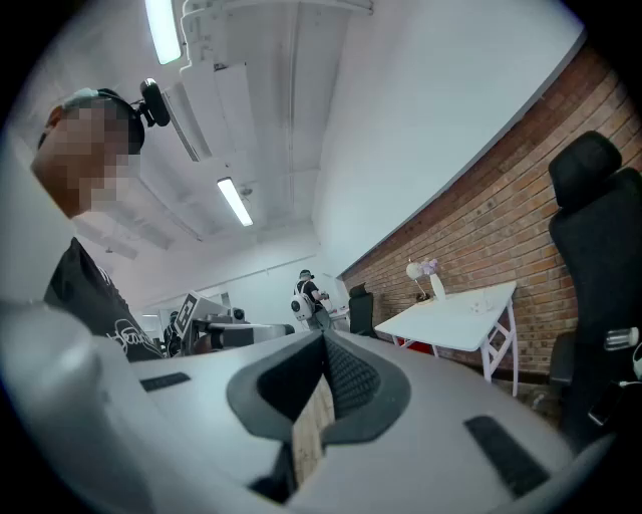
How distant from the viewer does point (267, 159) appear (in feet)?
6.432

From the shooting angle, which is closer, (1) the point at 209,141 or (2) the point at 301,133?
(1) the point at 209,141

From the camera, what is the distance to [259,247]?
3682mm

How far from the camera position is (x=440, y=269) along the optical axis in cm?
103.5

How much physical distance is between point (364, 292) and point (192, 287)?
4.159 meters

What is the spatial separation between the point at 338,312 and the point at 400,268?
1636 millimetres

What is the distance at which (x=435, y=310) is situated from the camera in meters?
0.848

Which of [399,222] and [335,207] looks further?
[335,207]

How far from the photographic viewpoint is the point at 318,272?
3.674 metres

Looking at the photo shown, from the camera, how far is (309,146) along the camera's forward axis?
195.7cm

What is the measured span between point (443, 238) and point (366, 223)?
849 millimetres

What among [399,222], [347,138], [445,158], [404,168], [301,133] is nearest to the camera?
[445,158]

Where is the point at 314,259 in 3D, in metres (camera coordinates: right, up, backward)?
(-0.213, -0.083, -3.753)

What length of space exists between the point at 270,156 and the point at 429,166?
207.6 centimetres

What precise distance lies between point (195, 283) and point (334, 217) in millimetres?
3837

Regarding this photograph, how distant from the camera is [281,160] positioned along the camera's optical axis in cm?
206.1

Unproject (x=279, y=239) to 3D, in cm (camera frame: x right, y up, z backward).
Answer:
(-112.3, 43.1, -379.8)

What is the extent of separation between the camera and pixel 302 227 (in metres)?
3.961

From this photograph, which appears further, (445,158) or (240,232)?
(240,232)

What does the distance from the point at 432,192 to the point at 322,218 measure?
8.022ft

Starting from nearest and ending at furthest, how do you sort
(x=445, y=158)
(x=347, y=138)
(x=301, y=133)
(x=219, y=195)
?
(x=445, y=158) < (x=347, y=138) < (x=301, y=133) < (x=219, y=195)

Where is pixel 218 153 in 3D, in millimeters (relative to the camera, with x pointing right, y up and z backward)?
(-1346, 1325, -1494)

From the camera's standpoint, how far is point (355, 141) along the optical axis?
4.241 feet
